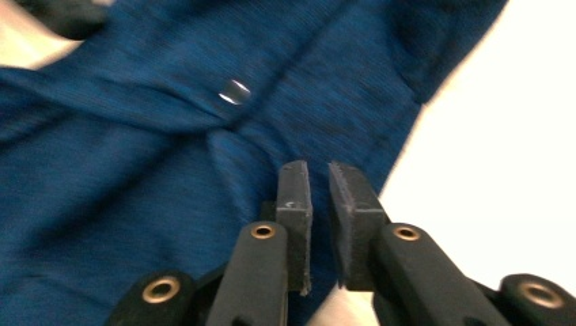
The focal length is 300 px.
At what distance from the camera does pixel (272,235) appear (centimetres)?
About 6.9cm.

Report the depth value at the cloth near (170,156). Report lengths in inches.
About 4.9in.

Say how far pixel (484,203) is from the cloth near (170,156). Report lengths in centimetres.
About 14.3cm.

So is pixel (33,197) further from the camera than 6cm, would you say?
Yes.

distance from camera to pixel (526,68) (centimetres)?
About 16.3cm.

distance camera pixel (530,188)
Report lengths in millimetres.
About 138mm.

